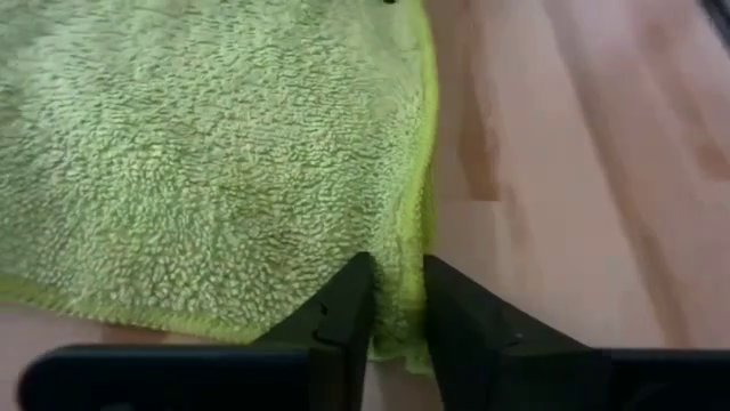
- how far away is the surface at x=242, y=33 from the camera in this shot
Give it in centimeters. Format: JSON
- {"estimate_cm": 12.8}
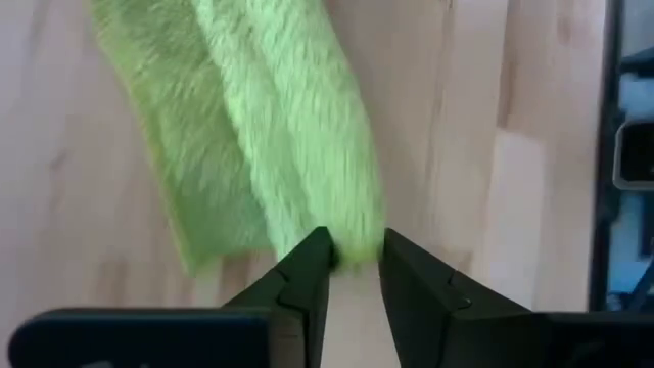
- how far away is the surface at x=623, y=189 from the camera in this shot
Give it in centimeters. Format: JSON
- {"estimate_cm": 22.1}
